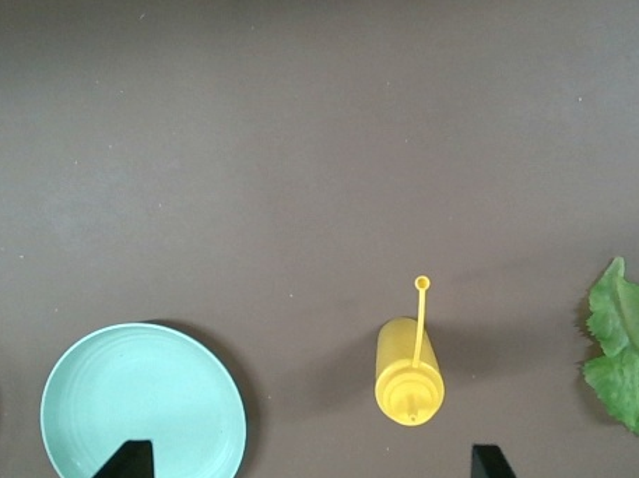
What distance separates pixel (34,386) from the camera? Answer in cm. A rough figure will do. Around 55 cm.
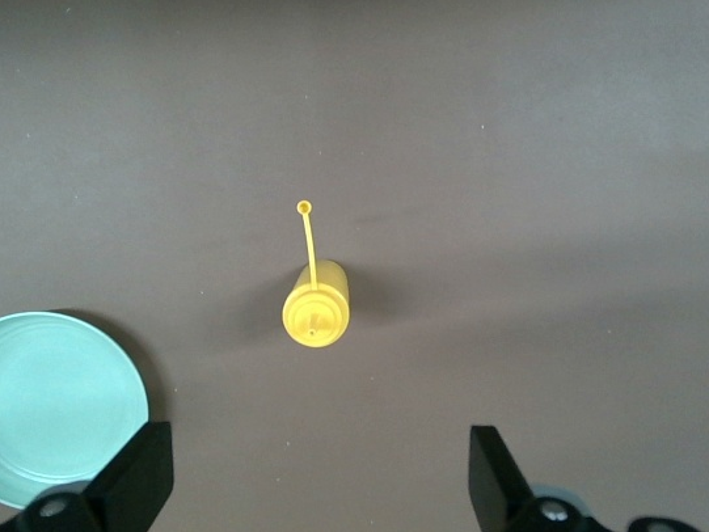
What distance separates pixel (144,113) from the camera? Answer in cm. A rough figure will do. Around 48 cm.
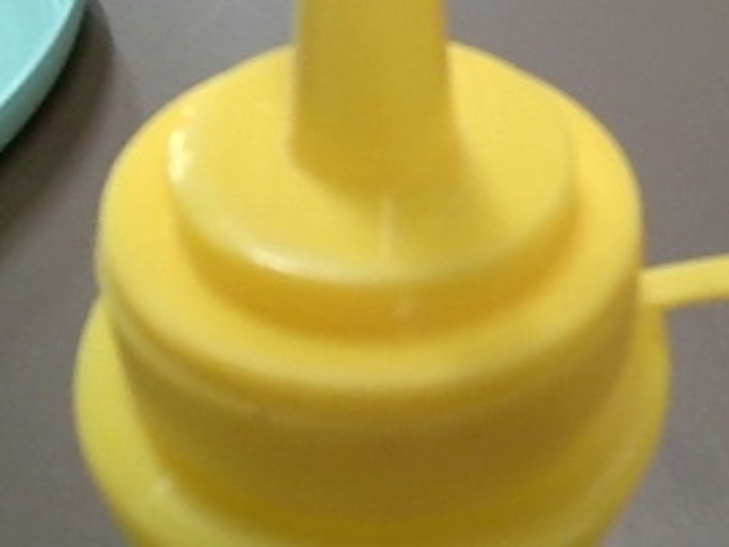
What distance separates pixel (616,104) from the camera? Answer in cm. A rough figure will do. Around 28 cm.
